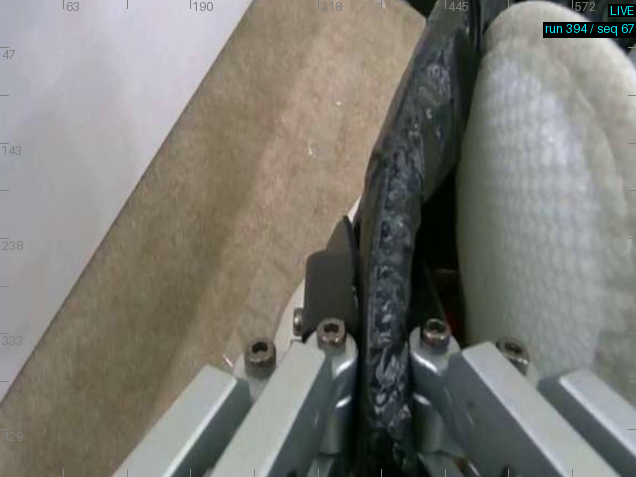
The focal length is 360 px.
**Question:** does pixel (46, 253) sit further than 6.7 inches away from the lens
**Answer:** Yes.

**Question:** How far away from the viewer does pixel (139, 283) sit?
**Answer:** 18.8 inches.

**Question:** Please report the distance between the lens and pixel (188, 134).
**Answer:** 23.0 inches.

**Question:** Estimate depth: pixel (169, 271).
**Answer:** 19.5 inches.

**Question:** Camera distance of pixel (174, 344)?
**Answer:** 18.3 inches.

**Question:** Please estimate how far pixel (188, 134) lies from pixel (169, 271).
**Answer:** 7.2 inches.

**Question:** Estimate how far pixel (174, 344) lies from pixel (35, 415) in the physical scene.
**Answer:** 5.8 inches.

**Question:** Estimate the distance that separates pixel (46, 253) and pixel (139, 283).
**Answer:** 4.8 inches.

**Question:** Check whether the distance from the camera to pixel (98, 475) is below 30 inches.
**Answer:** Yes.

